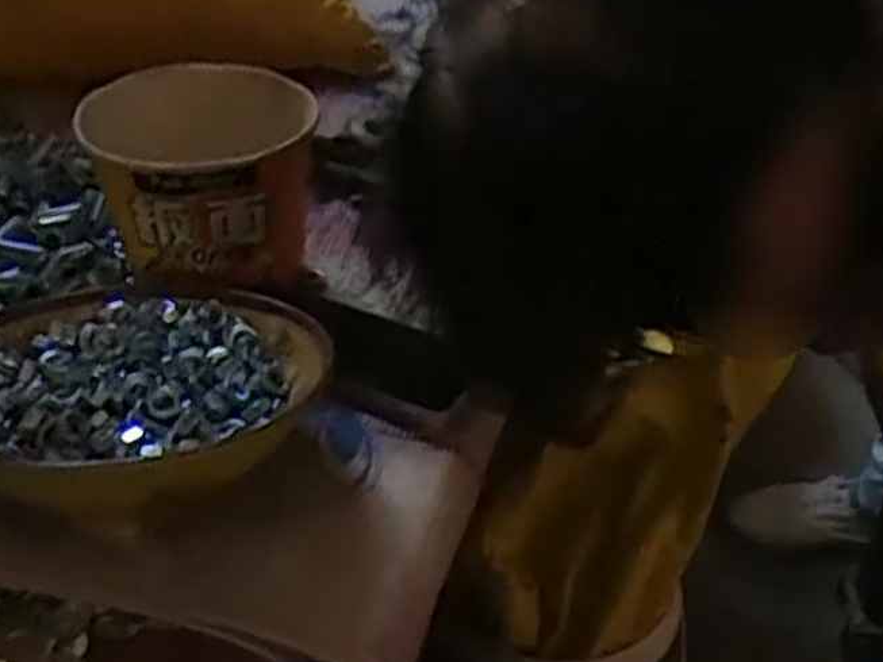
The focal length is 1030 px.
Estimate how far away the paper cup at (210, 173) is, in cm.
66.2
